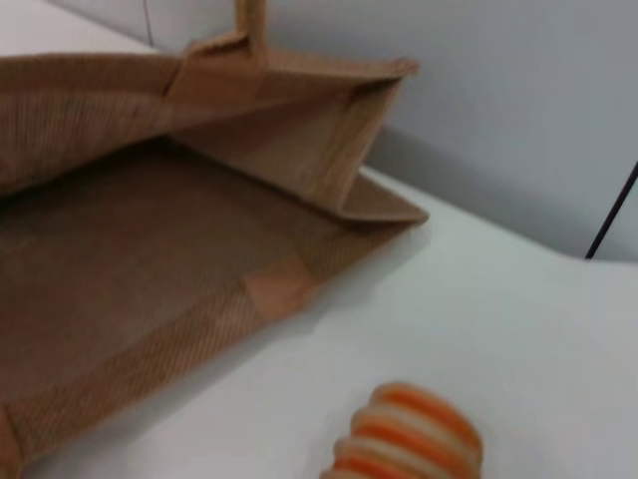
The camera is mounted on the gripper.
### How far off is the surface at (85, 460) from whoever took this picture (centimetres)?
26.4 centimetres.

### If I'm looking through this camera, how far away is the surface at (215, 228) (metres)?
0.361 metres.

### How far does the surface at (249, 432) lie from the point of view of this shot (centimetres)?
27.7 centimetres.

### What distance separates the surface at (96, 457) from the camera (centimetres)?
26.6 centimetres.

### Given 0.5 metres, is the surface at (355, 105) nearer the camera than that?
Yes.

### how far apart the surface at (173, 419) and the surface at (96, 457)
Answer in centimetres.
3.5 centimetres.

